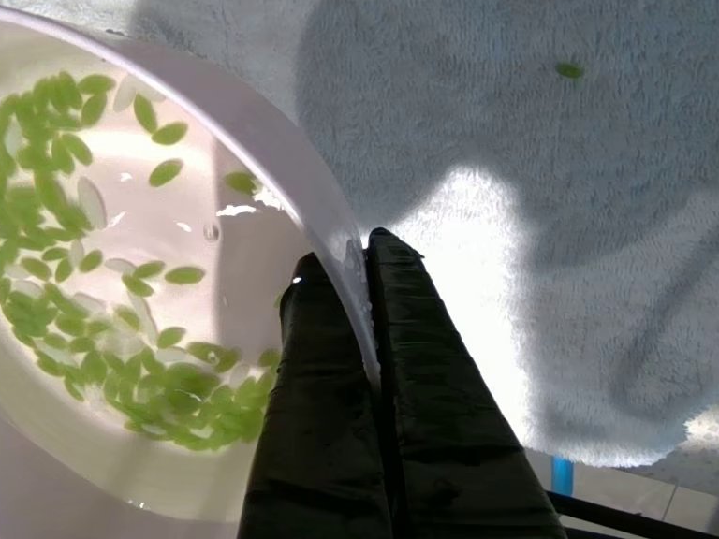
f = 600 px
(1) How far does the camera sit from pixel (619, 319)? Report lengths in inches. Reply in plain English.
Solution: Pixel (619, 319) appears at a camera distance of 8.3 inches.
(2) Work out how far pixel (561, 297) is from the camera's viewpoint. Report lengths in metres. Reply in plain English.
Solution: Pixel (561, 297) has a depth from the camera of 0.216 metres.
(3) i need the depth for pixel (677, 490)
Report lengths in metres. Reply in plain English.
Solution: Along the camera's viewing axis, pixel (677, 490) is 0.247 metres out.
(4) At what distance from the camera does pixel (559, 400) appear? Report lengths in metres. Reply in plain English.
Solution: Seen from the camera, pixel (559, 400) lies at a depth of 0.231 metres.
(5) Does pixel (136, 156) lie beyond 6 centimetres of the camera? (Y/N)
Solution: Y
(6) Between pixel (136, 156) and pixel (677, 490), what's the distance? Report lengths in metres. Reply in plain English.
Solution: Pixel (677, 490) lies at a distance from pixel (136, 156) of about 0.238 metres.
